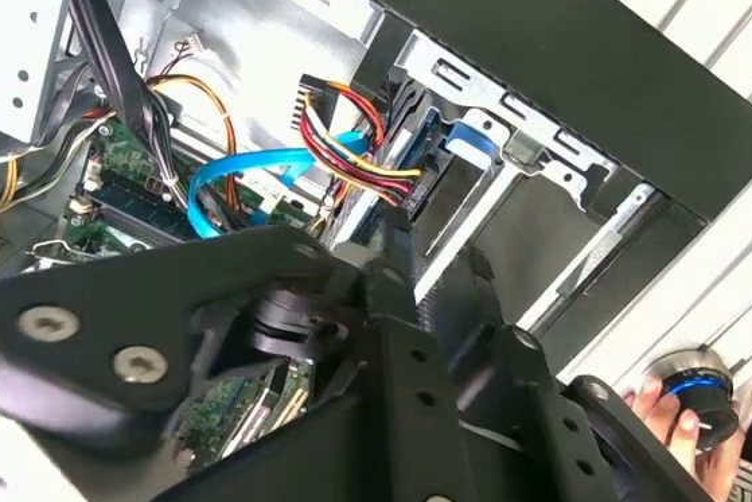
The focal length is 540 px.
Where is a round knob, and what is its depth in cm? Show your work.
Position in the image: (694, 376)
Edge pixels: (675, 353), (729, 435)
Apparent span = sqrt((729 - 675)^2 + (435 - 353)^2) = 98 px
True span: about 7.2 cm
Distance from the camera = focal length * true span / apparent span = 540 * 7.2 / 98 = 39.7 cm
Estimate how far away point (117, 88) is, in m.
0.21
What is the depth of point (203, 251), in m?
0.09
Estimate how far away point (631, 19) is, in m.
0.15
